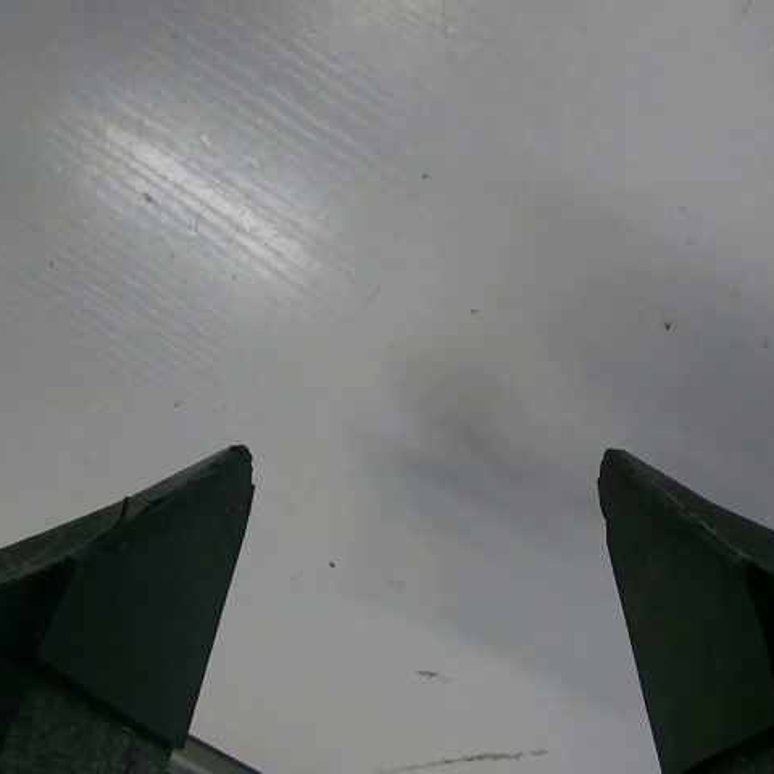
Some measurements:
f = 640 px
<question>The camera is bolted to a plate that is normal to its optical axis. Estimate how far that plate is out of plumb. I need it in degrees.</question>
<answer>68°</answer>
